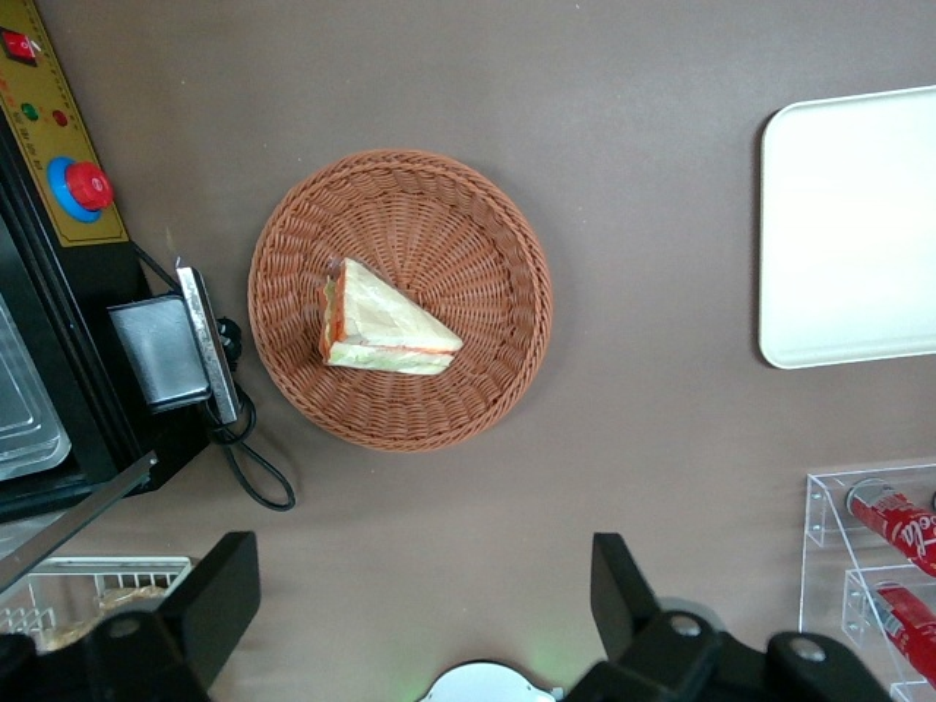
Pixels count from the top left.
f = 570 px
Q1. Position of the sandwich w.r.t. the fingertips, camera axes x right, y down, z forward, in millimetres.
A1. -73, -78, 335

